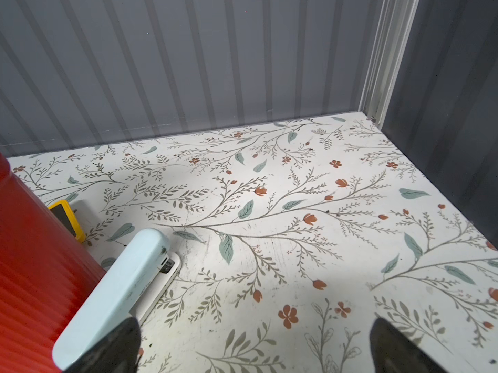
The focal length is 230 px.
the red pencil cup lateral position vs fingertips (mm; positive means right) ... -143
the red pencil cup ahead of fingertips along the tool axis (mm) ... 46
